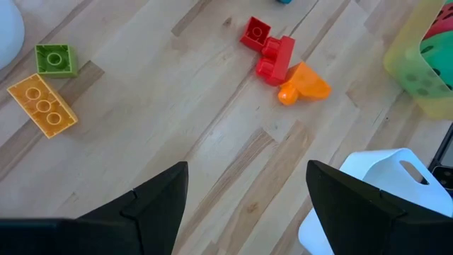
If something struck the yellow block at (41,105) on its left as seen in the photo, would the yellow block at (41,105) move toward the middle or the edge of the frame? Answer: the middle
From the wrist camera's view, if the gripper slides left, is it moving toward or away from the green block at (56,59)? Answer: toward
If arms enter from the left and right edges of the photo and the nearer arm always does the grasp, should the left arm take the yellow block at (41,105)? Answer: yes
